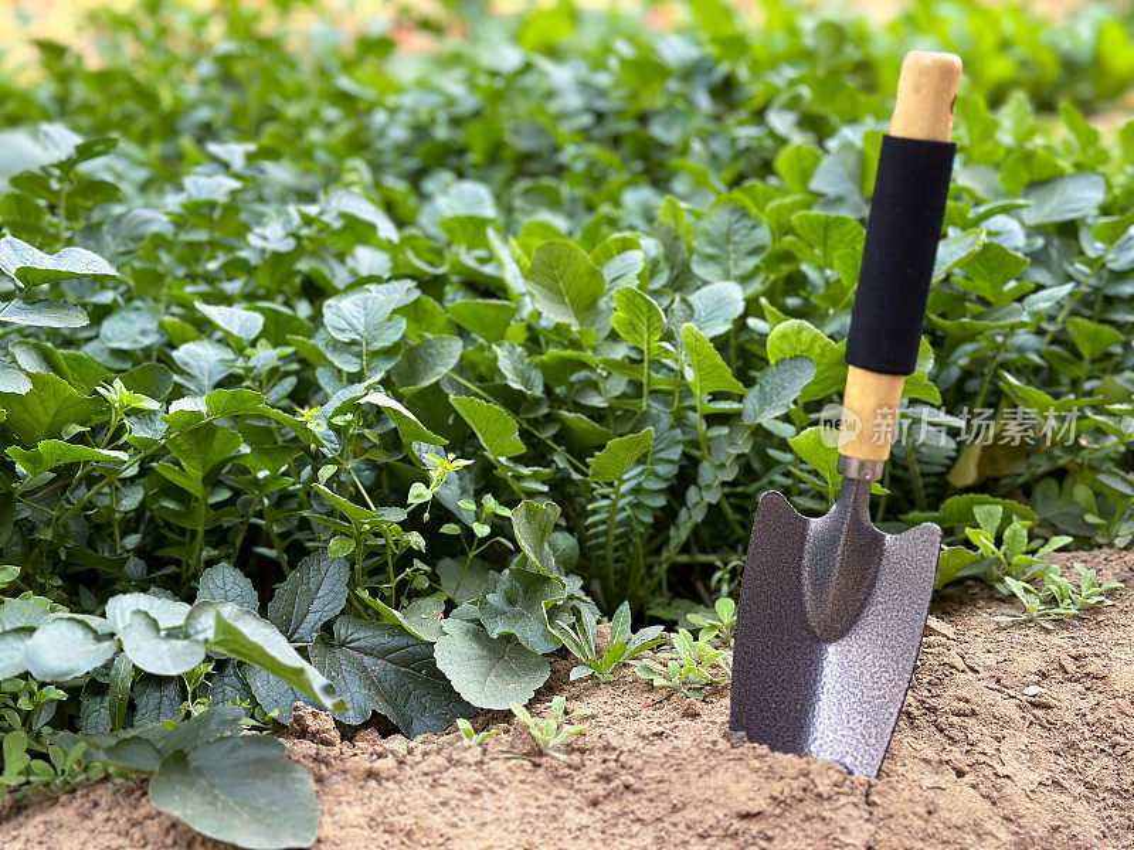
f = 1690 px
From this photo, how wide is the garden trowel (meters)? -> 0.071
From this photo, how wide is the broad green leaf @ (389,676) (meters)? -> 0.043
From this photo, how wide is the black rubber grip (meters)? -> 0.027
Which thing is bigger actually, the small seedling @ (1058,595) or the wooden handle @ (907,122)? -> wooden handle
